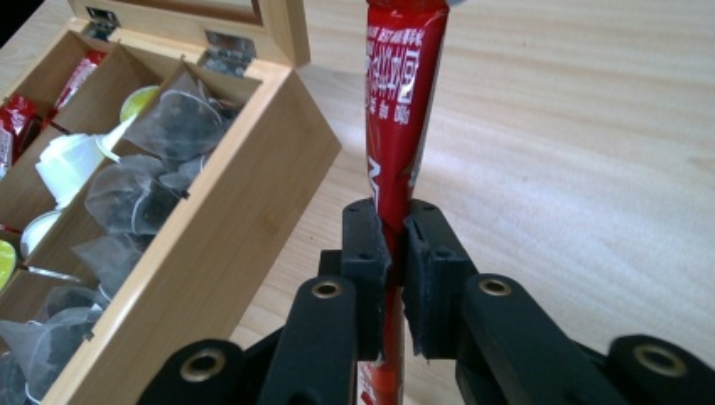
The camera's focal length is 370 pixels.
Operator: Checking: how far is the surface at (285,48) from my camera right now? [cm]
Robot: 18.1
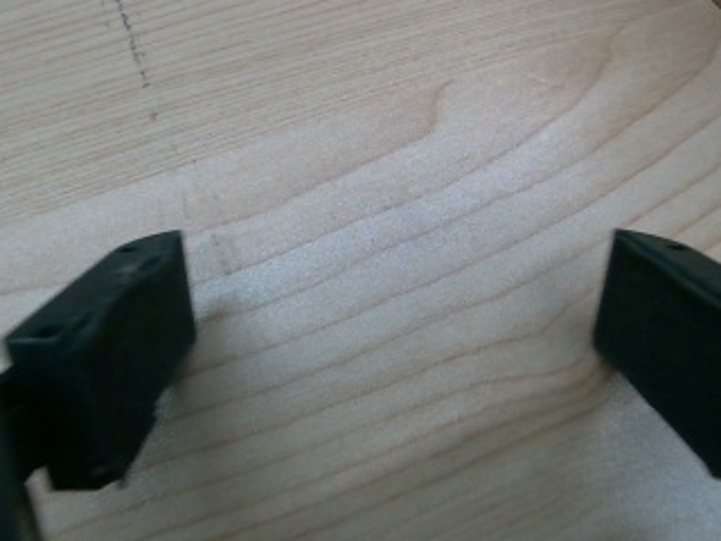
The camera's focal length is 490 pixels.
Operator: Checking: how far is the surface at (562,402) from my camera right now? [cm]
Robot: 9.5
